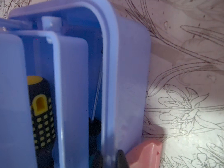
Is my end effector aligned on the pink latch @ (147, 162) inside 20 mm? (yes/no)
no
what's the forward distance to the pink latch @ (147, 162) from the fingertips along the tool axis
22 mm
